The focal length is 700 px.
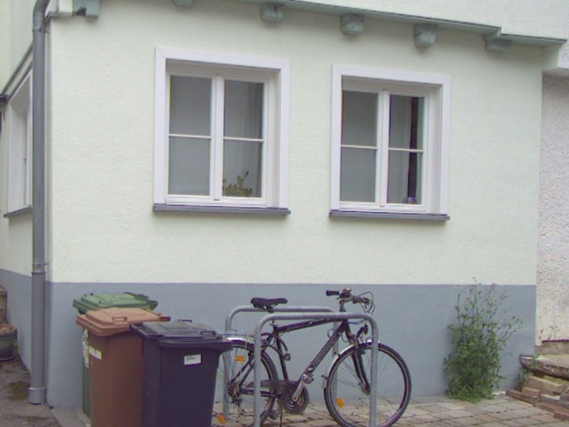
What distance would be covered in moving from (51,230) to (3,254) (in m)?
2.43

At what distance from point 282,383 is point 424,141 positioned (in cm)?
296

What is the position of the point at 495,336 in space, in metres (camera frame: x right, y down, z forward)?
(1.95, 1.14, 7.23)

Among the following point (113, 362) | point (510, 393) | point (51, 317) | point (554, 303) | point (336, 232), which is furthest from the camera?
point (554, 303)

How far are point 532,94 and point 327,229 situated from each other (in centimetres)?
259

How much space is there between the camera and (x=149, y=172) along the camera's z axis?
5.77 m

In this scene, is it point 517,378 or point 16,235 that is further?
point 517,378

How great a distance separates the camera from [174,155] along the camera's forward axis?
6.44m

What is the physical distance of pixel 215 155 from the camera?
6319 mm

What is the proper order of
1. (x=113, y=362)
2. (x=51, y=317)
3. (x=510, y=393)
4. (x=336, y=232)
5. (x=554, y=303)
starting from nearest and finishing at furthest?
(x=113, y=362), (x=51, y=317), (x=336, y=232), (x=510, y=393), (x=554, y=303)

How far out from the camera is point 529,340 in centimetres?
752

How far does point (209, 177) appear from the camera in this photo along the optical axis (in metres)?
6.13

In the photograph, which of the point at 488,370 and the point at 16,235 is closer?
the point at 16,235

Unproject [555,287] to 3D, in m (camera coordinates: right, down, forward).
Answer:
(2.66, 0.74, 7.83)

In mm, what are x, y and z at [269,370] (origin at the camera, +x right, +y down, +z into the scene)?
(-117, 1137, 5376)

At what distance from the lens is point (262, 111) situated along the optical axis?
6351 mm

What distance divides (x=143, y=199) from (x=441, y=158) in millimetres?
2923

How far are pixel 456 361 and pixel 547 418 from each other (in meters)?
0.90

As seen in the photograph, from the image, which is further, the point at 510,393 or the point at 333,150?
the point at 510,393

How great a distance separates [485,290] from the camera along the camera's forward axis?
24.0 ft

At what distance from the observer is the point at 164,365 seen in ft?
13.2

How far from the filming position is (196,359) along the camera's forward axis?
4.09 metres

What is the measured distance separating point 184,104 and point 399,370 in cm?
290
